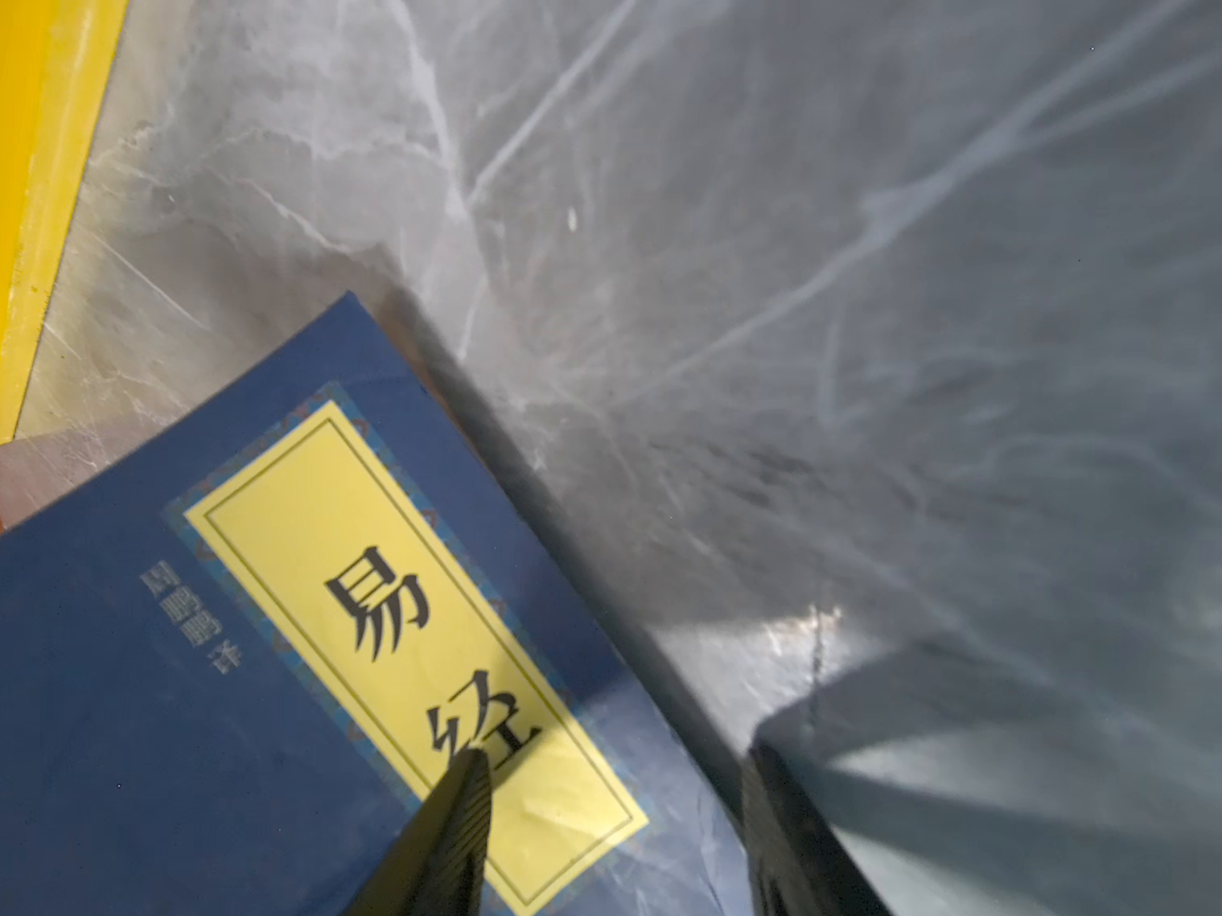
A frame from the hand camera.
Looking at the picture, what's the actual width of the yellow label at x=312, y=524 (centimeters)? 3.0 cm.
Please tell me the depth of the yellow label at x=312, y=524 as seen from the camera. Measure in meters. 0.095 m.
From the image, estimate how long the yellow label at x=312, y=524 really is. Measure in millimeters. 91 mm.
